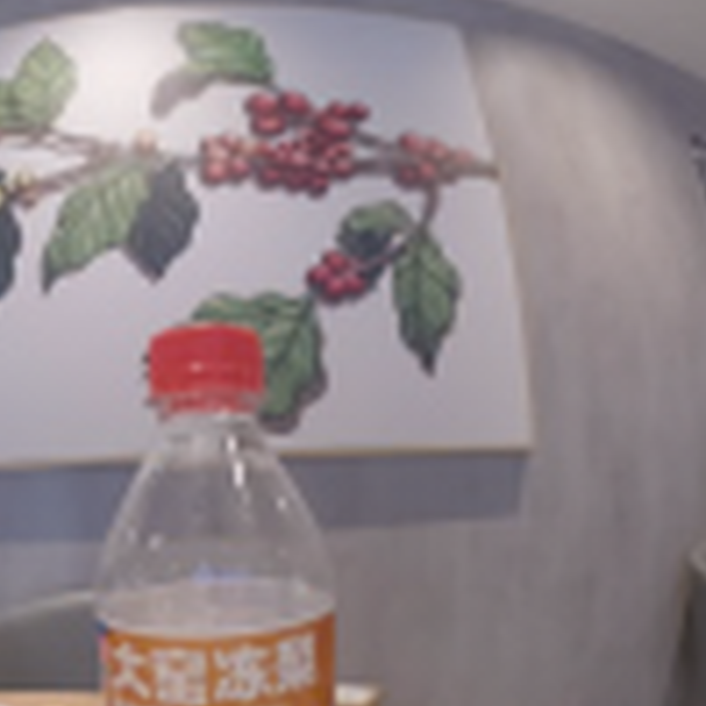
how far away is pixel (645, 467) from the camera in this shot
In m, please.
around 1.592 meters
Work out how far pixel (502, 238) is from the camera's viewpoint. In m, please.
around 1.517 meters
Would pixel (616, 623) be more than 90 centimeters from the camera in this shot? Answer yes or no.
yes
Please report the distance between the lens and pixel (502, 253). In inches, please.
around 59.4 inches
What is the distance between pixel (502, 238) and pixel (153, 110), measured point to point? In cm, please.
around 87.7 centimeters
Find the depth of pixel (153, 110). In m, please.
around 1.365 meters
